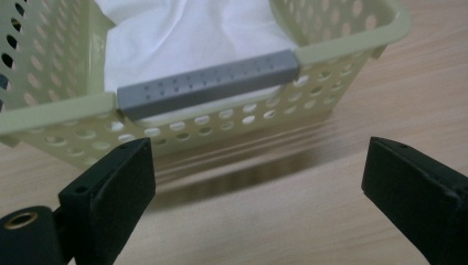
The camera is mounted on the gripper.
Operator: Would the grey handle strip get closer to the centre if the camera's view shifted left?
Robot: yes
Operator: If something struck the grey handle strip on its left as seen in the photo, would the grey handle strip move toward the edge or the middle of the frame?
Robot: the middle
